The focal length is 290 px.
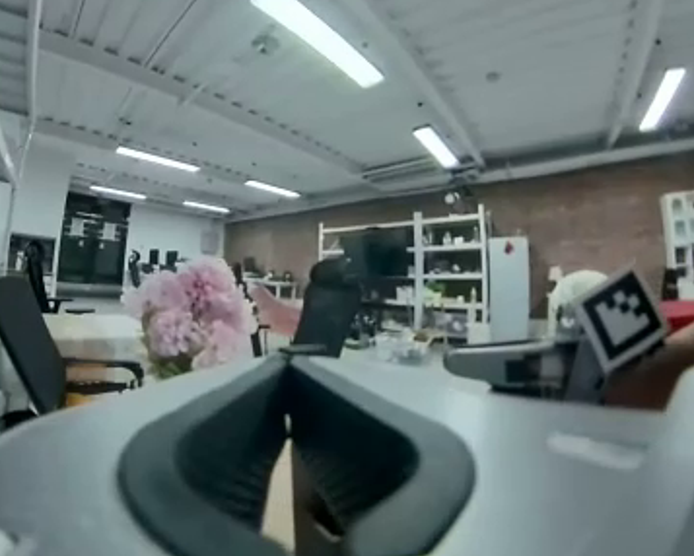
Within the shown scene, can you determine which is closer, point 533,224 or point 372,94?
point 372,94

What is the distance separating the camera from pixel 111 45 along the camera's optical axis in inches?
57.28

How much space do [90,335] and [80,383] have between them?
25.2cm

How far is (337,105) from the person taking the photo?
2.923m

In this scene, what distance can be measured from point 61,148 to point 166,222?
210.9cm

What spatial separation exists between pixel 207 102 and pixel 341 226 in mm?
3239

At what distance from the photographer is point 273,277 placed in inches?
218.02

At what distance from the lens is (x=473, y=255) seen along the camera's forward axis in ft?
14.131

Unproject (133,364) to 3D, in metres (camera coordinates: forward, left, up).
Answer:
(1.028, 0.862, -0.407)

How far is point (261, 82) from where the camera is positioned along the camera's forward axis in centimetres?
237.6

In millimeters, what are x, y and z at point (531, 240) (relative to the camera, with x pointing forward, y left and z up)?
(4128, -2724, 453)

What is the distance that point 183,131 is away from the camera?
313.5 centimetres

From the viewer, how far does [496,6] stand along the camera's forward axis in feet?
4.996

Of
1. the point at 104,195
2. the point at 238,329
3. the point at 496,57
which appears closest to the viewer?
the point at 238,329

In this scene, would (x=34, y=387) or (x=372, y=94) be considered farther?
(x=372, y=94)

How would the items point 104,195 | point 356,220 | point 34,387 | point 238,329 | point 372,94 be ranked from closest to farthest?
1. point 238,329
2. point 34,387
3. point 372,94
4. point 104,195
5. point 356,220

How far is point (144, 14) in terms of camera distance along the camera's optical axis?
1.257 m

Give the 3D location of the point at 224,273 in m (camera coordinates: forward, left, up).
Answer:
(0.275, 0.120, 0.002)

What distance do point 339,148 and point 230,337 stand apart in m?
4.339

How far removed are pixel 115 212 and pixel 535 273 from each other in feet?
21.005

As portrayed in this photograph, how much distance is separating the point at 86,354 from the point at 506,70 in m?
3.853

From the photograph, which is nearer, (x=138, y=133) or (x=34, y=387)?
(x=34, y=387)

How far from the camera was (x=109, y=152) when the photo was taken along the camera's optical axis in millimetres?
3118
